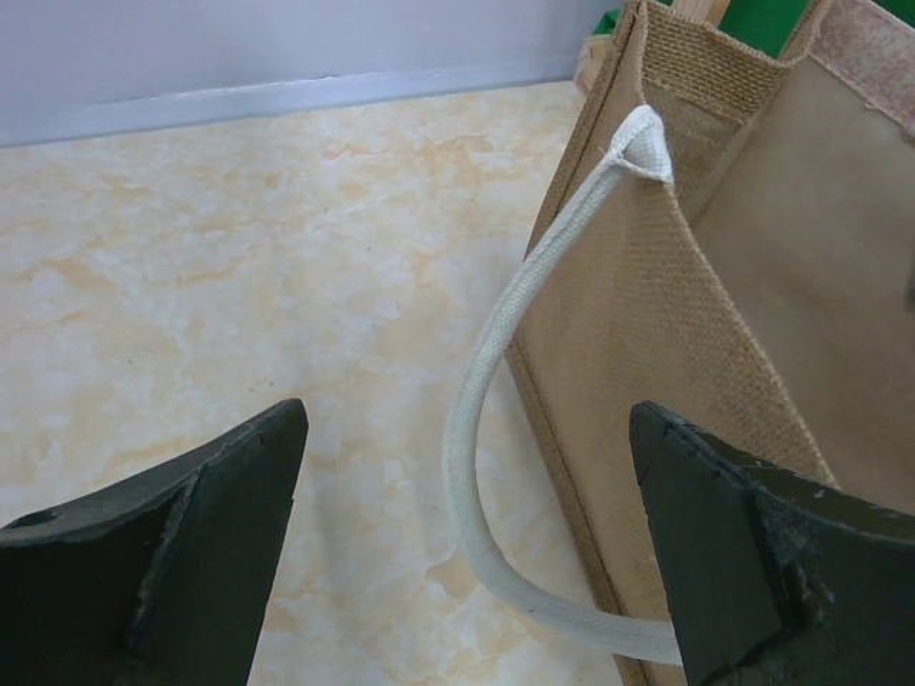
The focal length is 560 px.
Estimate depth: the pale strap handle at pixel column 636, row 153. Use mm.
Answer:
178
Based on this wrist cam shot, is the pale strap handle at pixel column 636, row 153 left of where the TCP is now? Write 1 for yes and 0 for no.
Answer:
0
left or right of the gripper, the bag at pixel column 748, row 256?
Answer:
right
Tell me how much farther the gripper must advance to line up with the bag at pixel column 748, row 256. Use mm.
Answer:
192
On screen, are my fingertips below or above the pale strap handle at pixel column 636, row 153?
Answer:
below
